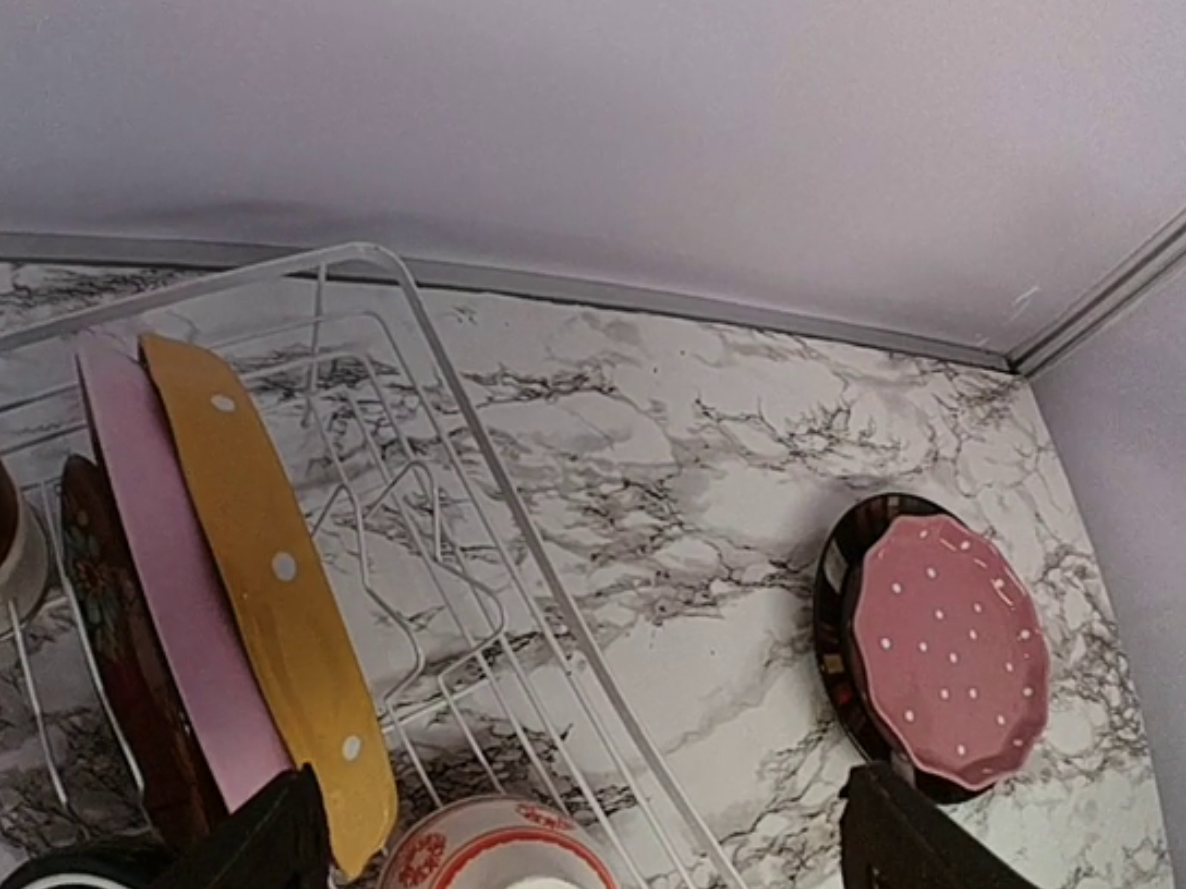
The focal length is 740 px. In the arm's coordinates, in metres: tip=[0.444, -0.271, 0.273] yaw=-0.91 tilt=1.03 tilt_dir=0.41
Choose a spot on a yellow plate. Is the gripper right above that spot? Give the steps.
Yellow plate: at (293, 632)
Going straight down, the gripper lands at: (366, 828)
Error right in the image ≈ -0.042 m
Error up in the image ≈ 0.039 m
Image right, in the arm's axes = (cos(yaw), sin(yaw)) = (cos(-0.91), sin(-0.91)) = (0.614, -0.790)
Image up, in the arm's axes = (-sin(yaw), cos(yaw)) = (0.790, 0.614)
Move = error right × image right + error up × image up = -0.042 × (0.614, -0.790) + 0.039 × (0.790, 0.614) = (0.005, 0.057) m
Goal = tip + move = (0.444, -0.271) + (0.005, 0.057) = (0.449, -0.214) m
Distance to move = √(0.005² + 0.057²) = 0.057 m
Lined up (within 0.02 m)? 0.057 ≥ 0.02, so no
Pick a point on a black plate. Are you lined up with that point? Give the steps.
Black plate: at (864, 519)
Going straight down, the gripper lands at: (366, 828)
Error right in the image ≈ 0.301 m
Error up in the image ≈ 0.194 m
Image right, in the arm's axes = (cos(yaw), sin(yaw)) = (cos(-0.91), sin(-0.91)) = (0.614, -0.790)
Image up, in the arm's axes = (-sin(yaw), cos(yaw)) = (0.790, 0.614)
Move = error right × image right + error up × image up = 0.301 × (0.614, -0.790) + 0.194 × (0.790, 0.614) = (0.338, -0.119) m
Goal = tip + move = (0.444, -0.271) + (0.338, -0.119) = (0.782, -0.390) m
Distance to move = √(0.338² + (-0.119)²) = 0.358 m
Lined up (within 0.02 m)? 0.358 ≥ 0.02, so no
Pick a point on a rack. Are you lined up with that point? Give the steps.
Rack: at (3, 763)
Going straight down, the gripper lands at: (366, 828)
Error right in the image ≈ -0.176 m
Error up in the image ≈ -0.002 m
Image right, in the arm's axes = (cos(yaw), sin(yaw)) = (cos(-0.91), sin(-0.91)) = (0.614, -0.790)
Image up, in the arm's axes = (-sin(yaw), cos(yaw)) = (0.790, 0.614)
Move = error right × image right + error up × image up = -0.176 × (0.614, -0.790) + (-0.002) × (0.790, 0.614) = (-0.110, 0.138) m
Goal = tip + move = (0.444, -0.271) + (-0.110, 0.138) = (0.334, -0.133) m
Distance to move = √((-0.110)² + 0.138²) = 0.176 m
Lined up (within 0.02 m)? 0.176 ≥ 0.02, so no
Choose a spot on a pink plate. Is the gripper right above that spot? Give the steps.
Pink plate: at (947, 635)
Going straight down, the gripper lands at: (366, 828)
Error right in the image ≈ 0.365 m
Error up in the image ≈ 0.115 m
Image right, in the arm's axes = (cos(yaw), sin(yaw)) = (cos(-0.91), sin(-0.91)) = (0.614, -0.790)
Image up, in the arm's axes = (-sin(yaw), cos(yaw)) = (0.790, 0.614)
Move = error right × image right + error up × image up = 0.365 × (0.614, -0.790) + 0.115 × (0.790, 0.614) = (0.315, -0.218) m
Goal = tip + move = (0.444, -0.271) + (0.315, -0.218) = (0.759, -0.489) m
Distance to move = √(0.315² + (-0.218)²) = 0.383 m
Lined up (within 0.02 m)? 0.383 ≥ 0.02, so no
